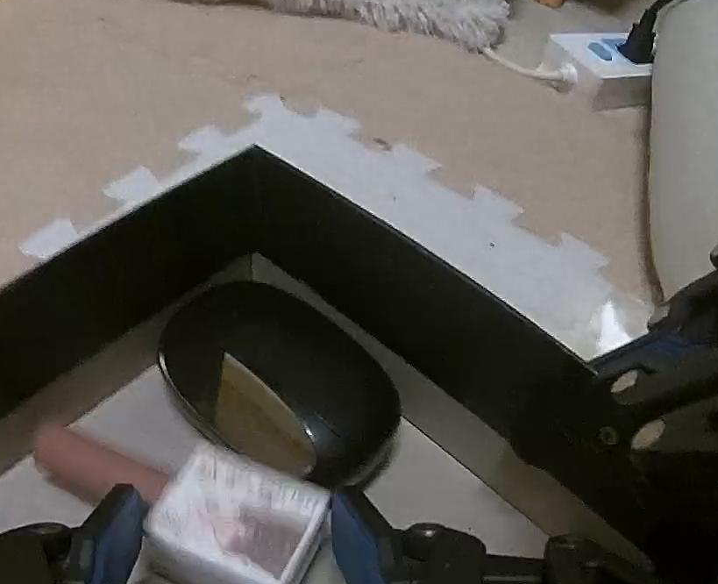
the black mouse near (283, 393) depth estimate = 18.2 centimetres
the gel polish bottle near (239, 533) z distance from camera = 14.2 centimetres
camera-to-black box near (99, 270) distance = 17.2 centimetres
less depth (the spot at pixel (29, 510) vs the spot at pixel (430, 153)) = the spot at pixel (29, 510)
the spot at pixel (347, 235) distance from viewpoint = 19.0 centimetres
